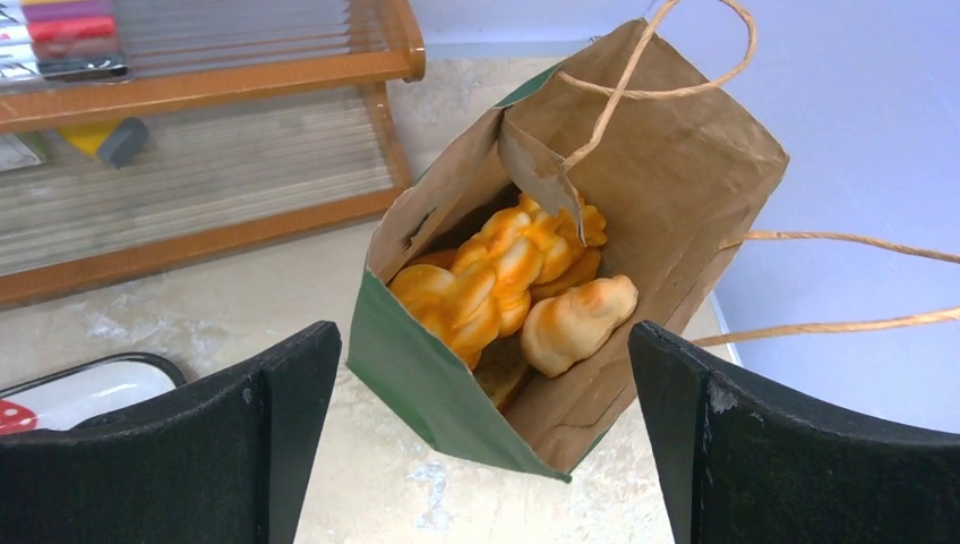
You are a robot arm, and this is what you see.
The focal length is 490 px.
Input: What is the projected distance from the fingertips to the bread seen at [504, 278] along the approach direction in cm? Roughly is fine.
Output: 11 centimeters
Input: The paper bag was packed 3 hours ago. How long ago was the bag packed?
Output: 3 hours ago
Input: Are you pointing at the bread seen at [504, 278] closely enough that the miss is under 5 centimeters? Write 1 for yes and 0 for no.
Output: 0
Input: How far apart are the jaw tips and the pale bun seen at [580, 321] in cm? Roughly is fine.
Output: 15 centimeters
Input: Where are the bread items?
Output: The bread items are in the paper bag.
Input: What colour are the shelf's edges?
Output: The shelf's edges are orange-brown.
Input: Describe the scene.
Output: An open paper bag with twisted handles stands on a light surface, with bread-like items inside it. A rack with brown edges holding some markers is at the upper left, and part of a white tray with a dark rim shows at the lower left. Two dark gripper fingers reach in from the bottom corners.
